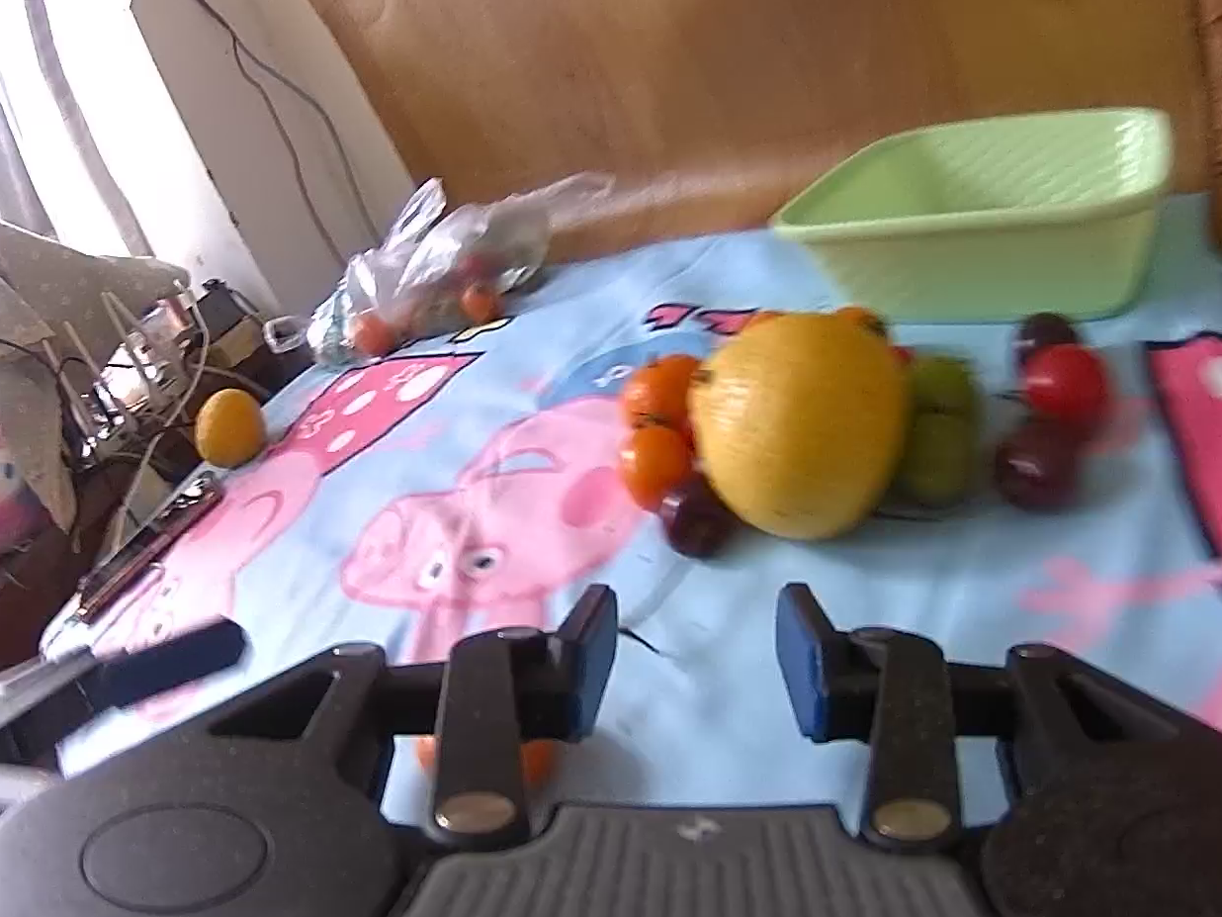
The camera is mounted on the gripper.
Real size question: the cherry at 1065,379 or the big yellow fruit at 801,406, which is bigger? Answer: the big yellow fruit
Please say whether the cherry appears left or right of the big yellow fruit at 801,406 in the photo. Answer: right
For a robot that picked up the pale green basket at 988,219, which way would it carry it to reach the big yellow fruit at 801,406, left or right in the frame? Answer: left
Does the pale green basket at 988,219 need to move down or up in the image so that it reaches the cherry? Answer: down
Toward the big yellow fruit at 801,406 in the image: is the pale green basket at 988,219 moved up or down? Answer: down
